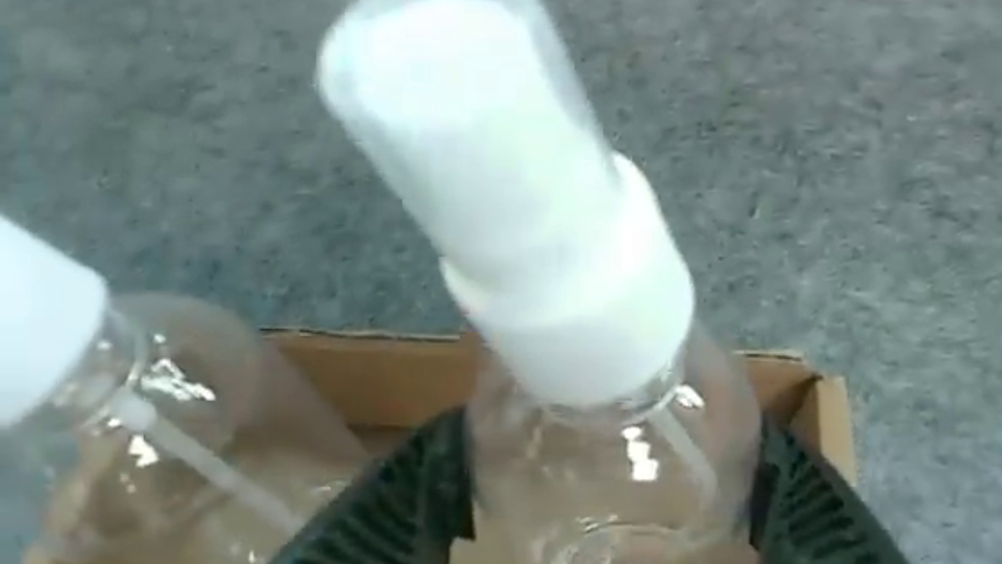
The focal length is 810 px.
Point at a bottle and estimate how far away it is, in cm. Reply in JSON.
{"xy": [176, 451], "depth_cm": 11.2}
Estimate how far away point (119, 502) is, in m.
0.11
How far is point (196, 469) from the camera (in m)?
0.12
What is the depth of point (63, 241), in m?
0.24
